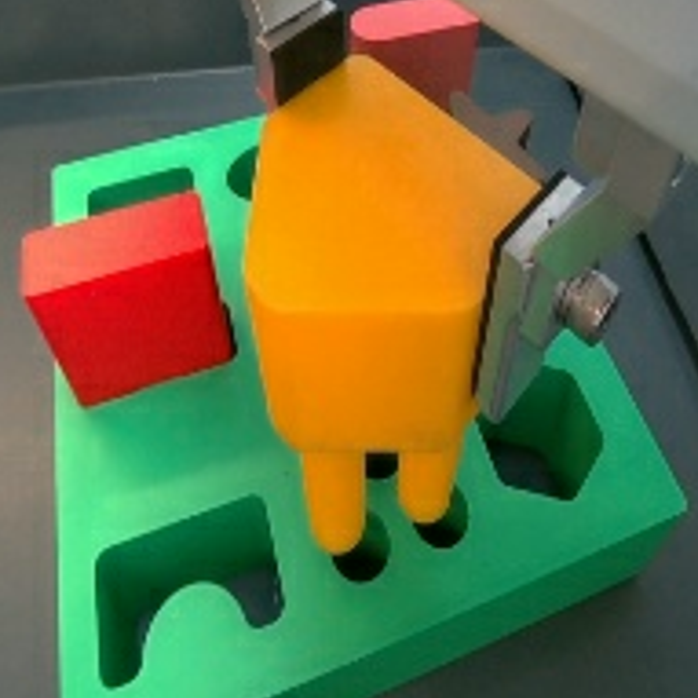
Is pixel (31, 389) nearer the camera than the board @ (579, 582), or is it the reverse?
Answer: The board @ (579, 582)
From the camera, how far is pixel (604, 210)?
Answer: 3.6 inches
